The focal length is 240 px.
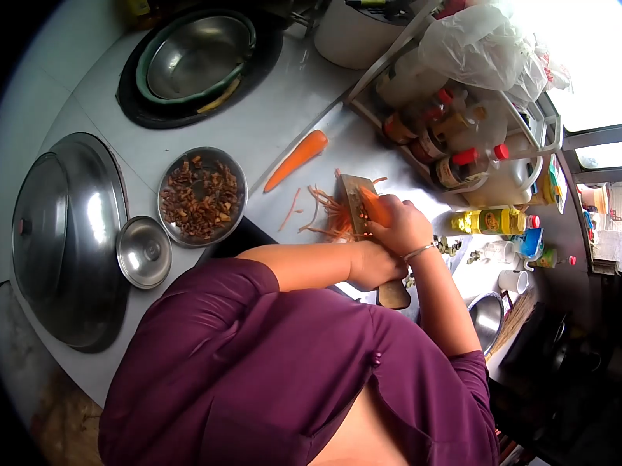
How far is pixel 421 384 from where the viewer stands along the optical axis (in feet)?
0.624

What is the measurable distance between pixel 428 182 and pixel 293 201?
38.5 cm

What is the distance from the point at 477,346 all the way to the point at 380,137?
1.827ft

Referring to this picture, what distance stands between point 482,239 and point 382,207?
1.692 feet

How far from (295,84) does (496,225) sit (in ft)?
2.114

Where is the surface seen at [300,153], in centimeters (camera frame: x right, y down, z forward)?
(-2.6, -17.9, 52.1)

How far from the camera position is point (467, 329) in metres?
0.295

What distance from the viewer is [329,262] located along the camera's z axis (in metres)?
0.338

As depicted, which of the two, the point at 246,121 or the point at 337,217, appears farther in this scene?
the point at 337,217

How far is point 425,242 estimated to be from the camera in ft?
1.145

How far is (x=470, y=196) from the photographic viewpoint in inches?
23.42

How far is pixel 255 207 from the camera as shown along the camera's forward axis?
530 mm

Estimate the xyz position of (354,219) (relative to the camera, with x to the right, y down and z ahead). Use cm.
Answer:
(8.5, -2.8, 46.6)

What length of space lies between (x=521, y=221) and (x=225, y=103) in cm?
81.7

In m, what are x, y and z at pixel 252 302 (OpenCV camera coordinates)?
(-0.063, 0.071, 0.239)

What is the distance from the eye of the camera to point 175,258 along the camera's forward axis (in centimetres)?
45.1

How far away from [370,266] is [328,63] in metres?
0.517

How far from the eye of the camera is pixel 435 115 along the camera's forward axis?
428 mm

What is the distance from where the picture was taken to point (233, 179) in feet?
1.576
